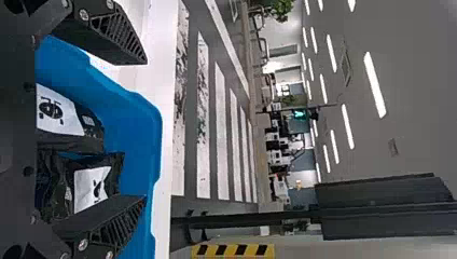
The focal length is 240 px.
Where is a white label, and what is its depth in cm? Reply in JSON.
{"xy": [91, 194], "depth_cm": 29.0}
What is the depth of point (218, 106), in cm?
379.5
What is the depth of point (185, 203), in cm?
228.5
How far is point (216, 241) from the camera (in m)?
2.343
